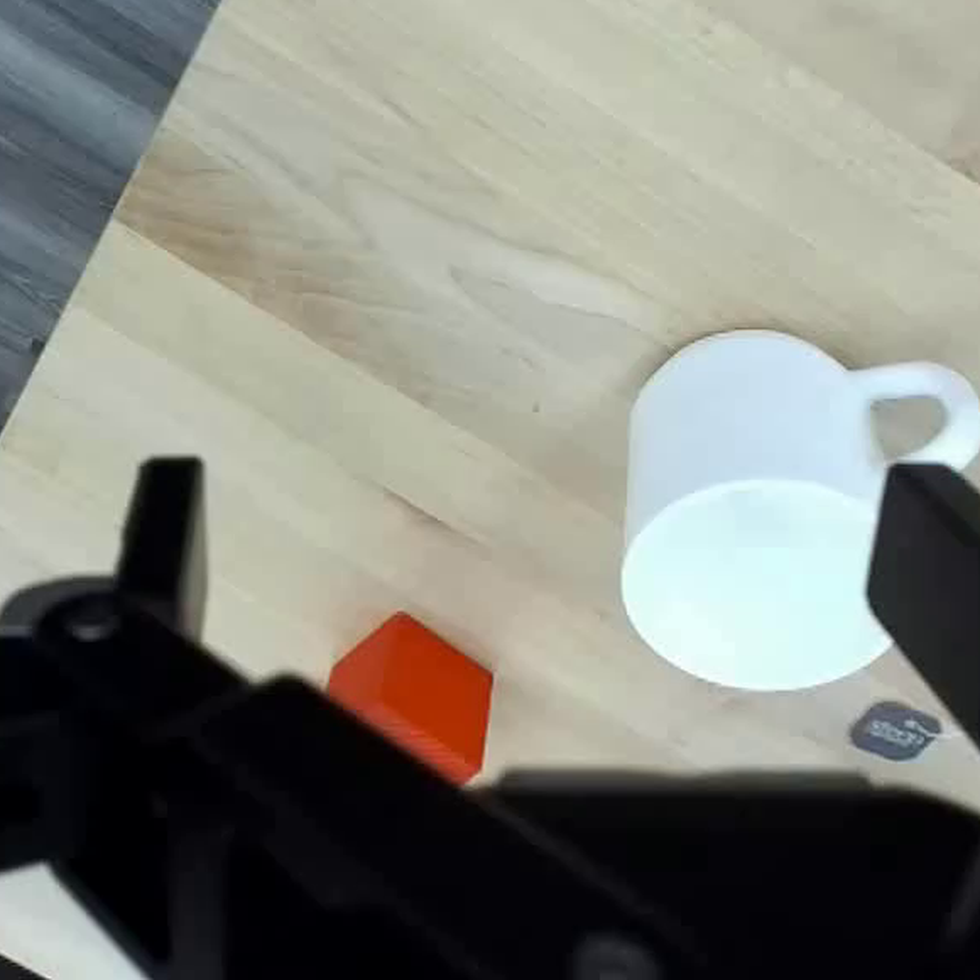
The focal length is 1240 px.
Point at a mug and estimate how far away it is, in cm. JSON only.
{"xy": [756, 467], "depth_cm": 33.7}
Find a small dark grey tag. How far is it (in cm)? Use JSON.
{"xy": [891, 732], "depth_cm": 48.4}
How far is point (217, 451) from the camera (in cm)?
48.8
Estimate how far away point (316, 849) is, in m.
0.08
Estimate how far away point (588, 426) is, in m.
0.44
